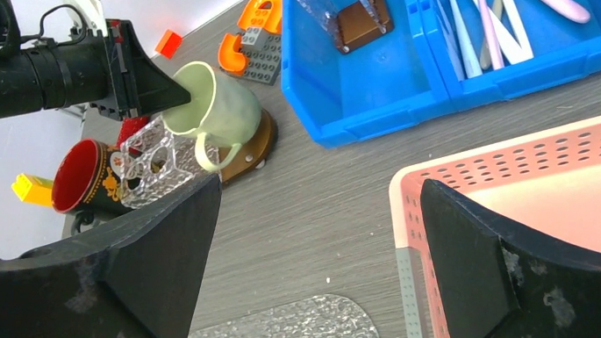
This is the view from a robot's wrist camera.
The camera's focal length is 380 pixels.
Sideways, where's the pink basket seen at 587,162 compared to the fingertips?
Right by 0.22 m.
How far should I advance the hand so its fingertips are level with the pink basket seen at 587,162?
0.11 m.
